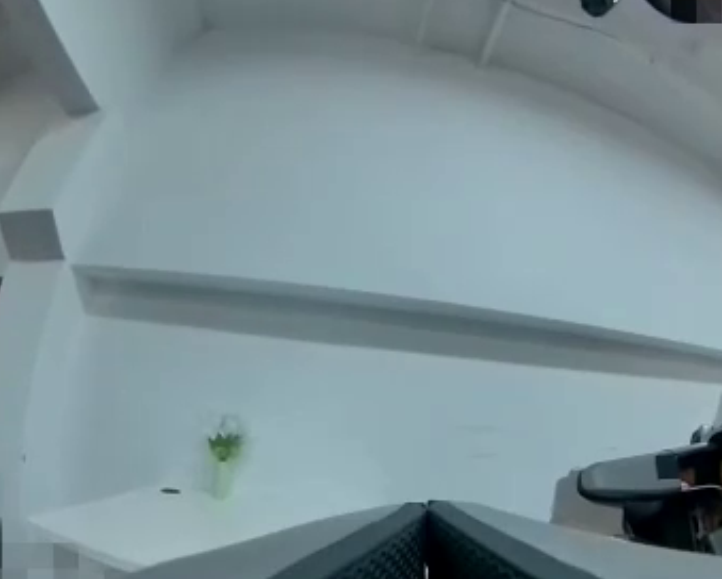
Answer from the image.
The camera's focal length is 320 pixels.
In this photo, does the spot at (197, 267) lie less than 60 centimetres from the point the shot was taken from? no
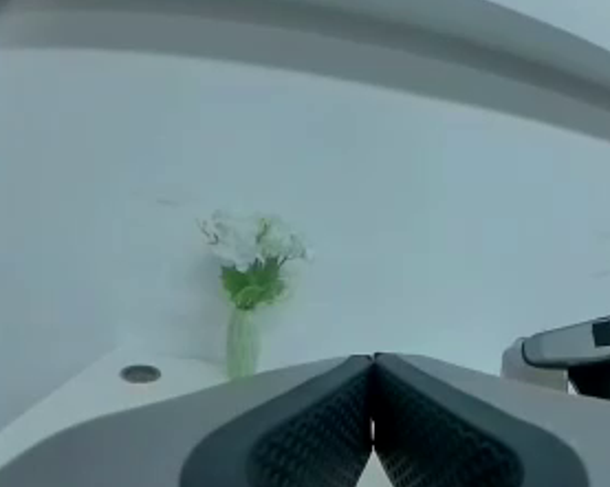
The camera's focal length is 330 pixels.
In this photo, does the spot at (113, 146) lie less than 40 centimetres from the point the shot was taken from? no
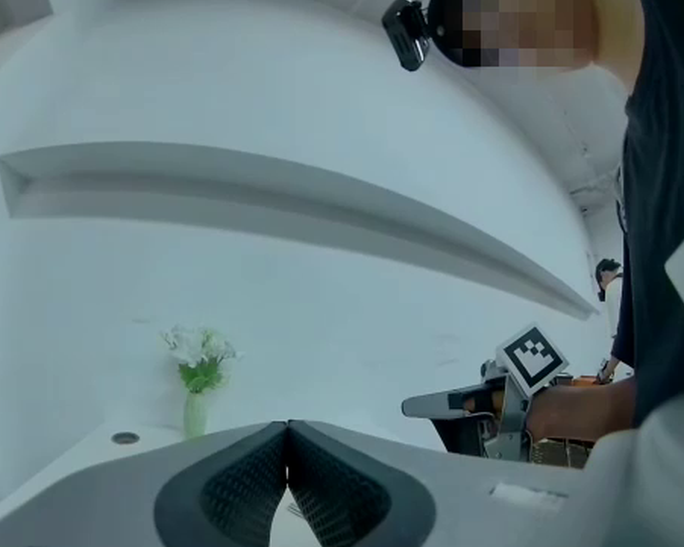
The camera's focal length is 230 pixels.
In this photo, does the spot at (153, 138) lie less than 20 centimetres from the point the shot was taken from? no
